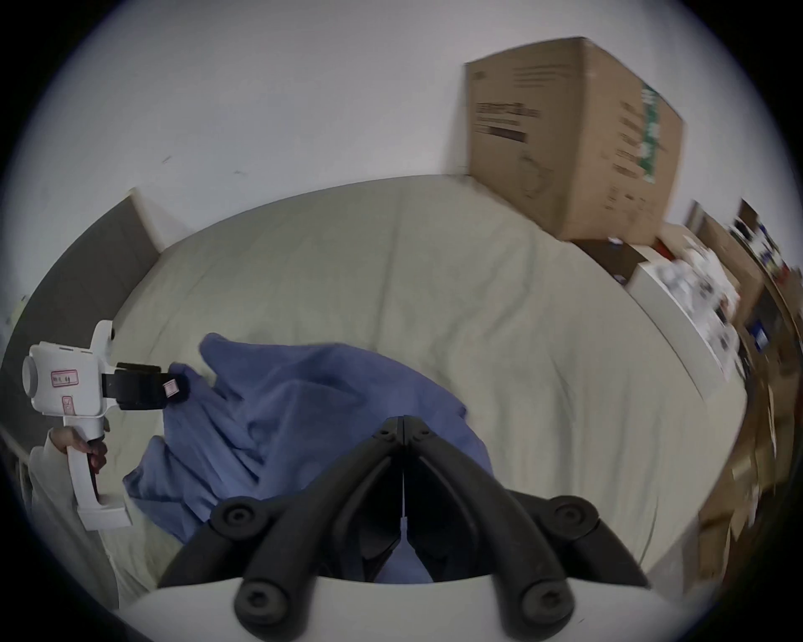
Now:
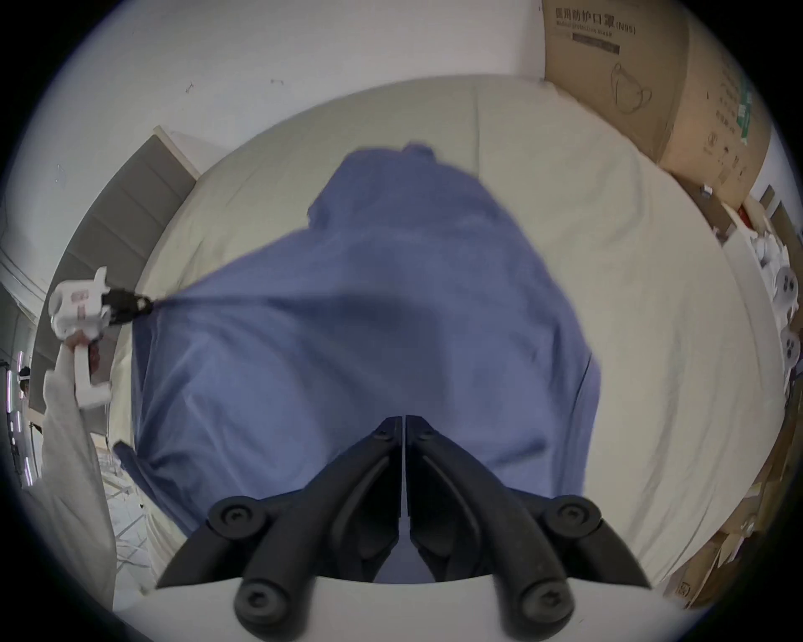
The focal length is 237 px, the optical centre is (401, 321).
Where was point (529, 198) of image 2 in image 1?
[428, 296]
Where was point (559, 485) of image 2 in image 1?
hidden
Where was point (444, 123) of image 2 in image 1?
[372, 231]
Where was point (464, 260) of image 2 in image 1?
[372, 351]
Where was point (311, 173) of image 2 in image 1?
[264, 271]
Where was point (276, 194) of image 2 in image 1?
[235, 286]
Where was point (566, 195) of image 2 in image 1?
[460, 289]
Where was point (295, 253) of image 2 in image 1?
[249, 342]
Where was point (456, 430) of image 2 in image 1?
hidden
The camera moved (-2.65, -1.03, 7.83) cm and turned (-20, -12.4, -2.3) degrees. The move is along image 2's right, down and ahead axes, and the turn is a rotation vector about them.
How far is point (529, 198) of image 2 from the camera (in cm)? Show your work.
Same point in image 1: (428, 296)
Lens distortion: too large to triangulate
Estimated depth ≈ 20.5 cm
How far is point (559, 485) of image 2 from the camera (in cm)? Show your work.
Same point in image 1: hidden, so can't triangulate
Estimated depth ≈ 11.3 cm
